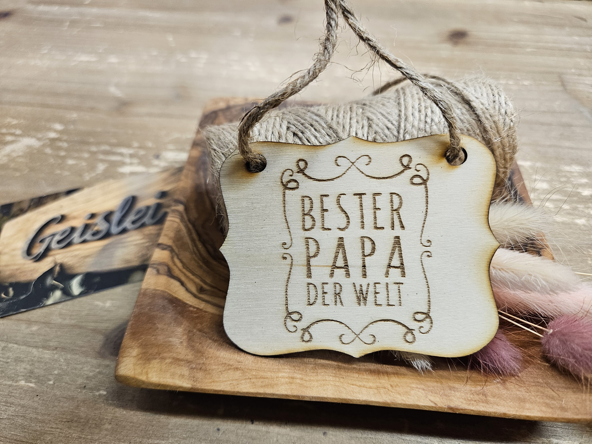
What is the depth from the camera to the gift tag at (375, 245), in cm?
14.1
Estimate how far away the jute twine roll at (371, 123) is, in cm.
16.5
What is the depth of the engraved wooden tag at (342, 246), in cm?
14.1
